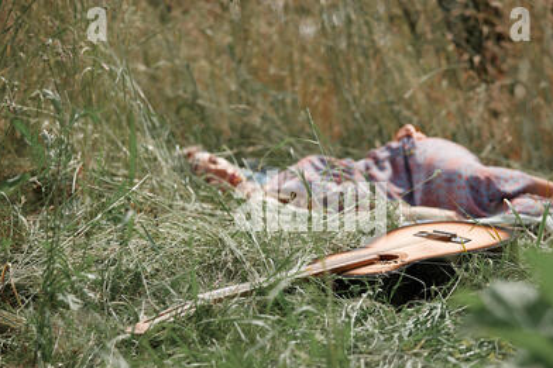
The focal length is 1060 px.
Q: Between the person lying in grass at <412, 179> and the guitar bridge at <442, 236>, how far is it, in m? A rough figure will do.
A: Approximately 0.90 metres.
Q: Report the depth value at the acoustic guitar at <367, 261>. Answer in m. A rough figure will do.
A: 2.34 metres.
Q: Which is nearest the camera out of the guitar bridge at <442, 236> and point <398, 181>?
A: The guitar bridge at <442, 236>.
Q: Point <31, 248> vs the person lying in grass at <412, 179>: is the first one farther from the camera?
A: No
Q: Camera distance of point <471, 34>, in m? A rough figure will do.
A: Close to 4.23 metres.
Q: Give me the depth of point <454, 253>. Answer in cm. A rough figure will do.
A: Somewhere near 232 centimetres.
